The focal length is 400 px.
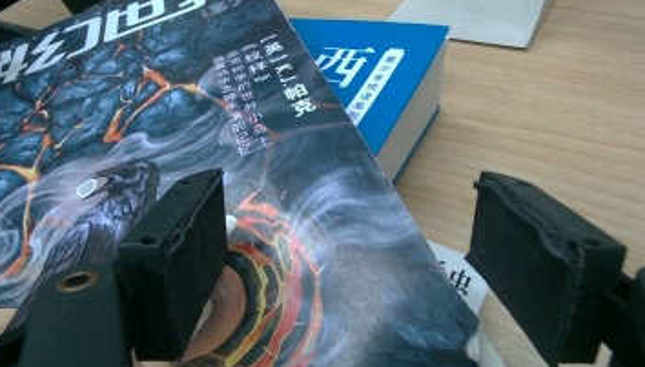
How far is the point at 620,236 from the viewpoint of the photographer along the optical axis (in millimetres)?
137

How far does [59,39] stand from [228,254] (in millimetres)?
193

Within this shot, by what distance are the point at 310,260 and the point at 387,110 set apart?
68mm

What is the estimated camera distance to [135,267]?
0.061 m

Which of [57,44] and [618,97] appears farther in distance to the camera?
[57,44]

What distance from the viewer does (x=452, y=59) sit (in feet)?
0.695

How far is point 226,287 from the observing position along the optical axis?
0.285ft

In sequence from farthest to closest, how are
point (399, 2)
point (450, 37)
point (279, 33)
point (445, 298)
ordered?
1. point (399, 2)
2. point (450, 37)
3. point (279, 33)
4. point (445, 298)

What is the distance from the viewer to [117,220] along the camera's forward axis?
10.8 cm

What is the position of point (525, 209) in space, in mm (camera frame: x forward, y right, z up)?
(78, 40, -5)

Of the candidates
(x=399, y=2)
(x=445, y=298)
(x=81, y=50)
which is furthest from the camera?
(x=399, y=2)

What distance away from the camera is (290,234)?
0.091m

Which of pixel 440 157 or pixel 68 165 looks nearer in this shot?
pixel 68 165

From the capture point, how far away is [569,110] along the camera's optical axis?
0.574 ft

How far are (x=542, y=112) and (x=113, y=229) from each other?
0.176 meters

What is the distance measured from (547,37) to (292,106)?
16.2cm

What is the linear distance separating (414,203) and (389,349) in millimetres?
86

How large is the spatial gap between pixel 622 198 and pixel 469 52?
0.347 feet

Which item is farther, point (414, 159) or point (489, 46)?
point (489, 46)

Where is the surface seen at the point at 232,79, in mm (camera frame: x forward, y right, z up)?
(145, -34, 39)

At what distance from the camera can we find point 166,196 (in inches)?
3.15

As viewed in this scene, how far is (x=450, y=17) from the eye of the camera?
0.231 meters

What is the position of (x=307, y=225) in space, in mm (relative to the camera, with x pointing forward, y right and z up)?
(91, -4, -10)
